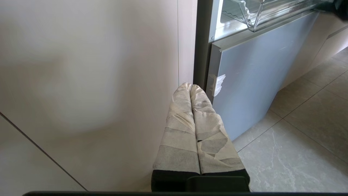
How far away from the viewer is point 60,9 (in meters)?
0.313

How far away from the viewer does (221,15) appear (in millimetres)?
541

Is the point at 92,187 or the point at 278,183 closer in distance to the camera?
the point at 92,187

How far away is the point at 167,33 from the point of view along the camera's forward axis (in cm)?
48.3

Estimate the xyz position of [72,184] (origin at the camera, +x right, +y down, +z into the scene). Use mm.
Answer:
(-354, 288, 610)

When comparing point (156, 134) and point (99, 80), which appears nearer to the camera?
point (99, 80)

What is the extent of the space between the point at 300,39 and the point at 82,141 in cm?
100.8

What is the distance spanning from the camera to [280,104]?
1.386 m

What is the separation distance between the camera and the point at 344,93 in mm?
1449

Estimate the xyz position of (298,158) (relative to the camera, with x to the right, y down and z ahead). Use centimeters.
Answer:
(78.3, 36.0, 109.9)

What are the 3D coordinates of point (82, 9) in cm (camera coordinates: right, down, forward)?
(-17.4, -17.5, 33.3)

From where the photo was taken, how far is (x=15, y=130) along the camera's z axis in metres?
0.389

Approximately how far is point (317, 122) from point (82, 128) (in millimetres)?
1515

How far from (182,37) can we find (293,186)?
1052 mm

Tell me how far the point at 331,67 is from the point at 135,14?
6.639ft

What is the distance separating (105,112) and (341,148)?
145.1 cm

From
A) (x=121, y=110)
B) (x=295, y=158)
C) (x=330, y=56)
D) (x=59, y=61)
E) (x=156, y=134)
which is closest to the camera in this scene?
(x=59, y=61)

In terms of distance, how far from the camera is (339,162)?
1.075 metres

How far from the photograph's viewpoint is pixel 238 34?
0.601 meters

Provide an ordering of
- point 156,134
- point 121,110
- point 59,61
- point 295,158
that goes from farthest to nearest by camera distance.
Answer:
point 295,158
point 156,134
point 121,110
point 59,61

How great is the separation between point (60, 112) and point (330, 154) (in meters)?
1.474

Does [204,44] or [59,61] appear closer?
[59,61]

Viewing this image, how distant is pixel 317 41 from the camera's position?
48.15 inches
